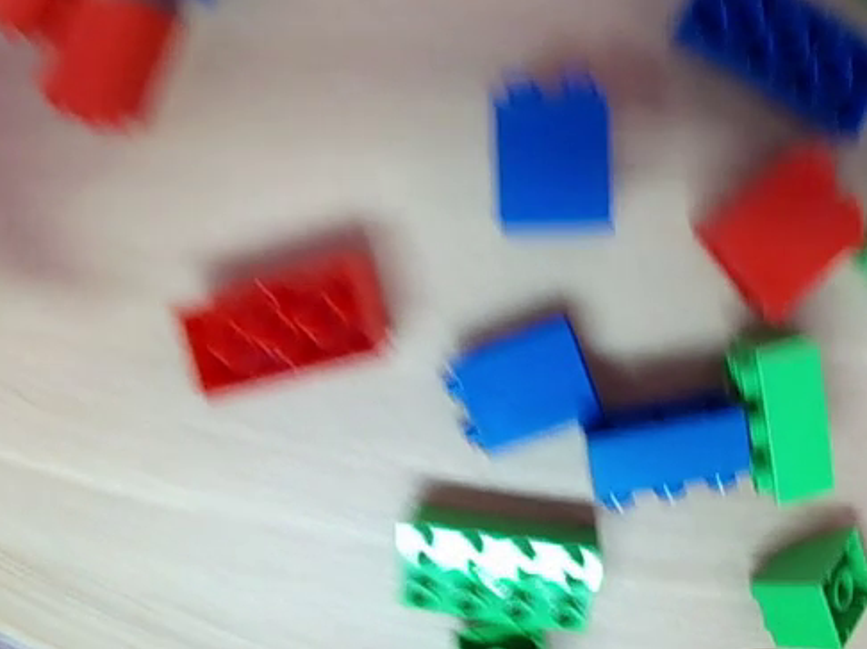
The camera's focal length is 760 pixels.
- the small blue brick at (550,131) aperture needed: 1.2 in
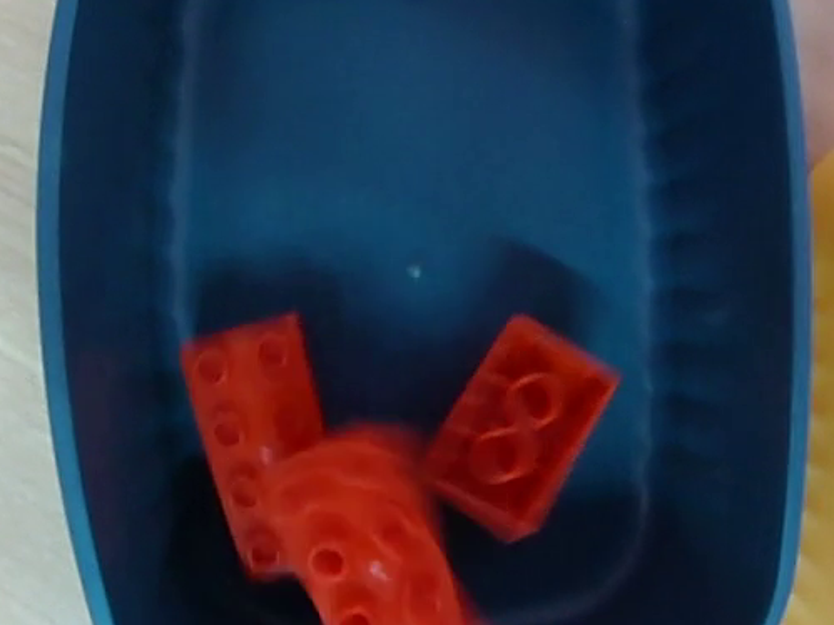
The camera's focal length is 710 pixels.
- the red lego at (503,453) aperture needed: 1.3 in
